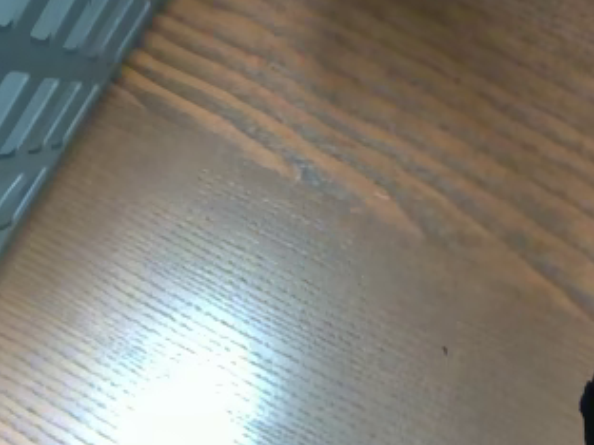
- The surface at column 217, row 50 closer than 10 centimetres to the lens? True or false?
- False
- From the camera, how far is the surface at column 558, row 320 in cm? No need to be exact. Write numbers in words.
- Twenty-seven centimetres
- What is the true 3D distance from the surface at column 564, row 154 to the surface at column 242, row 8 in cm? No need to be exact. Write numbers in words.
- Fifteen centimetres
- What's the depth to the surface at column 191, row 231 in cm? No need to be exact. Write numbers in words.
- Twenty-eight centimetres
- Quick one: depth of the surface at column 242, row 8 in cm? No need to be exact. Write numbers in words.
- Twenty-seven centimetres
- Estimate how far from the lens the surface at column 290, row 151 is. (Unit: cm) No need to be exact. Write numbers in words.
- Twenty-seven centimetres
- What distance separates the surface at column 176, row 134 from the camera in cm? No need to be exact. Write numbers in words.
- Twenty-eight centimetres
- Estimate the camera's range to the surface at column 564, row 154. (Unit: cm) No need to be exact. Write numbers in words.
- Twenty-seven centimetres
